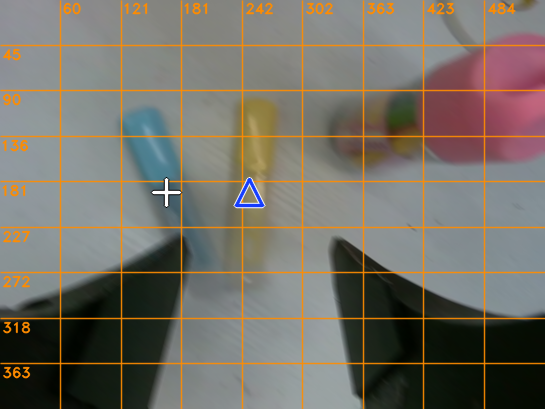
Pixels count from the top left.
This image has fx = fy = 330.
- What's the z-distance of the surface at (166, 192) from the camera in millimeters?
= 191
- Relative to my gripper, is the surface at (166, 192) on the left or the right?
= left
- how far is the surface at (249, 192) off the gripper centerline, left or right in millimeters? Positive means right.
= -8
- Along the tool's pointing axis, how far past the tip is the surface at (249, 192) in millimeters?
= 55
